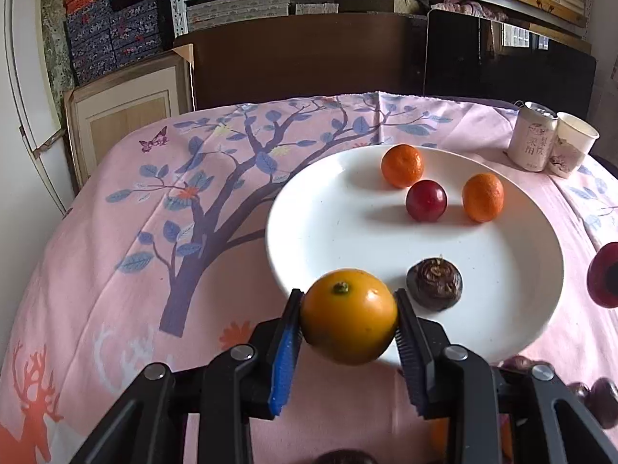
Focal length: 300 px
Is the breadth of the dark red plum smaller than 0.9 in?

No

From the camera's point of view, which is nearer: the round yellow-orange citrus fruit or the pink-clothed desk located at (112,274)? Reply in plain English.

For the round yellow-orange citrus fruit versus the pink-clothed desk, closer to the camera is the round yellow-orange citrus fruit.

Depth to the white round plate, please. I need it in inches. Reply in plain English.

The camera is separated from the white round plate by 10.0 in.

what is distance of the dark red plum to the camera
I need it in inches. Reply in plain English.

Measured from the camera, the dark red plum is 9.9 in away.

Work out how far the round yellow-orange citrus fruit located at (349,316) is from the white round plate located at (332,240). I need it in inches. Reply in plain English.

The direct distance between the round yellow-orange citrus fruit and the white round plate works out to 6.2 in.

